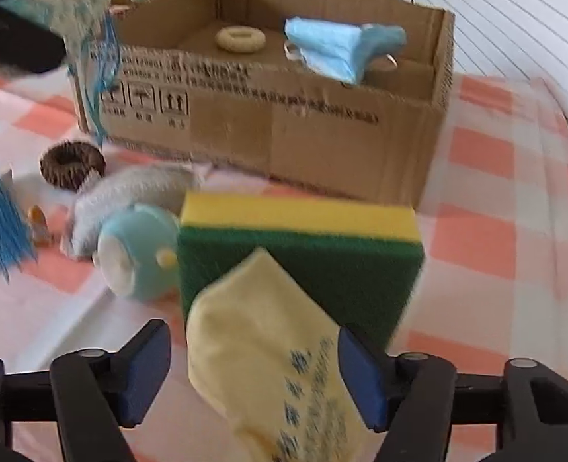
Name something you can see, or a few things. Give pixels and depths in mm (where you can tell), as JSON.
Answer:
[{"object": "grey plush", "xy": [134, 196], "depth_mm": 260}, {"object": "yellow-and-green sponge", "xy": [306, 255], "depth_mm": 193}, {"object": "round blue toy", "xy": [139, 251], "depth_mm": 218}, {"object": "yellow sock", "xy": [272, 348]}, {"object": "brown scrunchie", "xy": [71, 163], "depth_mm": 315}, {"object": "pink checked cloth", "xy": [490, 176], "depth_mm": 353}]

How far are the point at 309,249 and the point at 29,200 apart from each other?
206 mm

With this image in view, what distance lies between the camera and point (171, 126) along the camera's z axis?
317 mm

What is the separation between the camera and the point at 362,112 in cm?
27.0

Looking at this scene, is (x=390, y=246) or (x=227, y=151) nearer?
(x=390, y=246)

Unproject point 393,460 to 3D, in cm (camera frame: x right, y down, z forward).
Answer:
(1.5, 3.2, 6.2)

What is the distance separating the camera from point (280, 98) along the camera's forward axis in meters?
0.280

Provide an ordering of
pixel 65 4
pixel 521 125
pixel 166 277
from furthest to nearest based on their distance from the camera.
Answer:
pixel 521 125
pixel 166 277
pixel 65 4

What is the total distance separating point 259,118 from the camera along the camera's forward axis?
0.293 m

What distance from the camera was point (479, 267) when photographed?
11.04 inches

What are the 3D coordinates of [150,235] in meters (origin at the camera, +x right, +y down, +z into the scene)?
(-0.061, 0.002, 0.223)

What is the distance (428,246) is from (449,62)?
13.1cm

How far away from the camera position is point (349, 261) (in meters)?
0.194

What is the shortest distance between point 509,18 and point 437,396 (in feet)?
2.188

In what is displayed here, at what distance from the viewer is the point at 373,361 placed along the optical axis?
0.338ft

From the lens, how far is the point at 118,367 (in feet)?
0.302

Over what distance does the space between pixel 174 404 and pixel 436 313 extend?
142 mm
